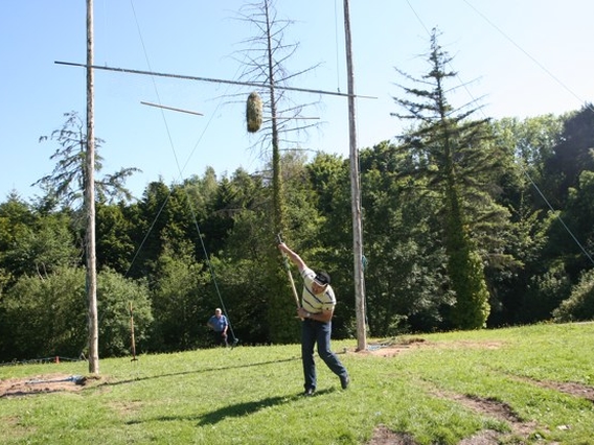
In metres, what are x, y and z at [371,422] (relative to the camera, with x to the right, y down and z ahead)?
(1.15, 3.07, 8.73)

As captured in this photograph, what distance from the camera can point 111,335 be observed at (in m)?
37.8

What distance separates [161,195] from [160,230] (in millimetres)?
5192

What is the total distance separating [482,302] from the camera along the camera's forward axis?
116 feet

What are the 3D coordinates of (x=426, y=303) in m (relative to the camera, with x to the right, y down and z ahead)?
(9.25, 5.80, 40.63)

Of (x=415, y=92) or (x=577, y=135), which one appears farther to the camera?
(x=577, y=135)

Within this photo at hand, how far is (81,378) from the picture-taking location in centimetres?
1472

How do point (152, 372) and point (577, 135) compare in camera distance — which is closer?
point (152, 372)

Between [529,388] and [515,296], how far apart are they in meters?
42.0

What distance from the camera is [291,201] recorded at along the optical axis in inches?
1697

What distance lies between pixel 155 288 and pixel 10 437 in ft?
124

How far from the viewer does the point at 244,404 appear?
10.3 metres

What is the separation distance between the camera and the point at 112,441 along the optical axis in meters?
8.76

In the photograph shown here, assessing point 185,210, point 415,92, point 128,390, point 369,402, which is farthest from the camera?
point 185,210

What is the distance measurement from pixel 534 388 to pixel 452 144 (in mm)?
29955

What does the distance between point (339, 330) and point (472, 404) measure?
32.1 meters

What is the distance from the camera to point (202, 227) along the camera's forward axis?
5595 cm

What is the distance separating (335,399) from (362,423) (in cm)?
128

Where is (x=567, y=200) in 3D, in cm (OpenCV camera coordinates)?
(2600, -216, 5433)

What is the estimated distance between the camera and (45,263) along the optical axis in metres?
47.4

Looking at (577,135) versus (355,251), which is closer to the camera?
(355,251)

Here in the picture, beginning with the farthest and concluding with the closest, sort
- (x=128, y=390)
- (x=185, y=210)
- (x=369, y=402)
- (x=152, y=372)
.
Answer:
1. (x=185, y=210)
2. (x=152, y=372)
3. (x=128, y=390)
4. (x=369, y=402)

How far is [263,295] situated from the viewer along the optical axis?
1724 inches
